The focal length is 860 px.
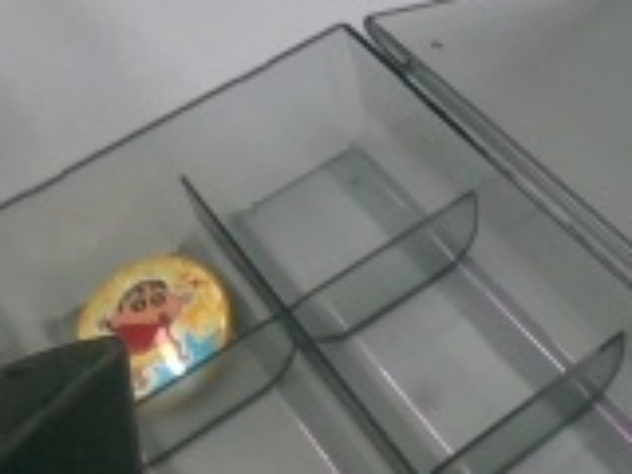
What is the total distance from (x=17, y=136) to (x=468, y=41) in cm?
16.0

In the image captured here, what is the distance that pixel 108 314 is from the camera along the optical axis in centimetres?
24.6

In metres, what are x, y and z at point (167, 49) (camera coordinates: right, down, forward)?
(-0.052, -0.068, 0.337)

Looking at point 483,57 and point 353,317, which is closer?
point 353,317

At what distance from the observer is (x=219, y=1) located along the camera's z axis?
0.35m

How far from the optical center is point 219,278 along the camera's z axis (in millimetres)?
260

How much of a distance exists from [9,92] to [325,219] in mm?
140

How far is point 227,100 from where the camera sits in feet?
0.81

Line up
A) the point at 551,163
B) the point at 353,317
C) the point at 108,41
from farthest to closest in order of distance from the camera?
the point at 108,41
the point at 551,163
the point at 353,317

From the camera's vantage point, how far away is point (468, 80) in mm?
293

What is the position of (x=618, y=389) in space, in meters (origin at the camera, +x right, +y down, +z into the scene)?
(0.076, 0.038, 0.205)

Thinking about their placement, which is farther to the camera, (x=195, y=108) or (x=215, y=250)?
(x=215, y=250)

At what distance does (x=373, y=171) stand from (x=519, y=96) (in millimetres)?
57

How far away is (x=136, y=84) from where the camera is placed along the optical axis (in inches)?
12.87

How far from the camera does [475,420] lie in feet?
0.70

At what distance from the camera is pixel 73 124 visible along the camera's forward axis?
0.32 meters

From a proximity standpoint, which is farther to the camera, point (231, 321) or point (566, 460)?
point (231, 321)

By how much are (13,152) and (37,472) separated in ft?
0.86

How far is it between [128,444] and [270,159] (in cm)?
18.9

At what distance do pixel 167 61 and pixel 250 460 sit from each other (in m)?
0.17

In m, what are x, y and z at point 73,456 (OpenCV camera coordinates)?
(-0.020, 0.019, 0.076)

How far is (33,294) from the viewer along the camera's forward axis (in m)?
0.25

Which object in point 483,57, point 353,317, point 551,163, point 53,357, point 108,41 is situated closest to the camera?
point 53,357
